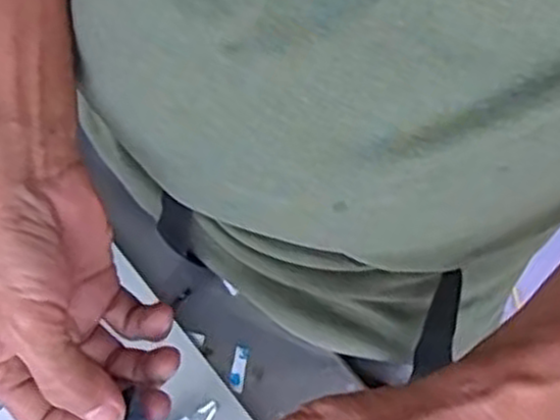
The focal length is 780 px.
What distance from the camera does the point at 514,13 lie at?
0.852 ft

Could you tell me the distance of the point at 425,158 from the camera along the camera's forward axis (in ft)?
0.919

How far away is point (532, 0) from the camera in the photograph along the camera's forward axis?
10.12 inches

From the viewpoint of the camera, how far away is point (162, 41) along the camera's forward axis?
283 mm

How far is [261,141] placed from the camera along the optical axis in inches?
11.67

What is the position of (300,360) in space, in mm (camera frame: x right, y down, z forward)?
(10, 87, 466)

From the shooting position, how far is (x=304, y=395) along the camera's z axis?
1.500 ft

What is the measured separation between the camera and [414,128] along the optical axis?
0.919ft

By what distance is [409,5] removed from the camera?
259 mm

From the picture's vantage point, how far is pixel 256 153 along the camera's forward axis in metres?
0.301
